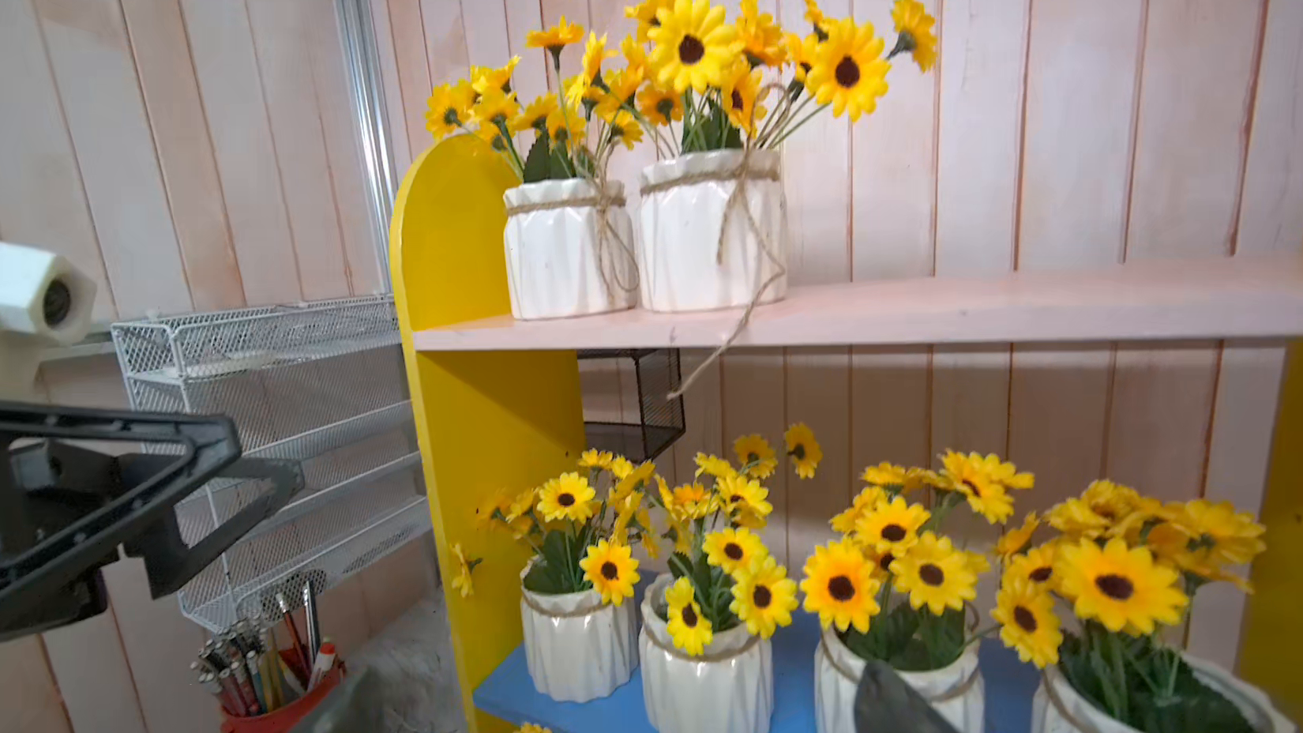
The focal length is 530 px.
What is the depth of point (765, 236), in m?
0.296
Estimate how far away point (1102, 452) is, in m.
0.491
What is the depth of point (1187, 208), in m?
0.431
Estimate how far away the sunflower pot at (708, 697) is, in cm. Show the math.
Actual size ≈ 8.6 cm
Edges: (641, 667), (771, 667)
Size in the image = 771 - 641 = 130 px
Depth = focal length × actual size / size in the image = 530 × 8.6 / 130 = 35.1 cm
